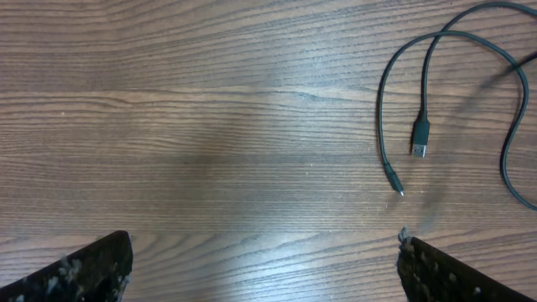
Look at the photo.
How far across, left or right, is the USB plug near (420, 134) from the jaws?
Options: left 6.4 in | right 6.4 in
right 6.4 in
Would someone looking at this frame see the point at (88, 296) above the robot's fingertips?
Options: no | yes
no
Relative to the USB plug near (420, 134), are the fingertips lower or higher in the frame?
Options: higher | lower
lower
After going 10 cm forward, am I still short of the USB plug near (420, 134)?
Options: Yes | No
Yes
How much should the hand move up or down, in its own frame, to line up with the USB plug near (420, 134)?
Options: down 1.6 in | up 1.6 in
down 1.6 in
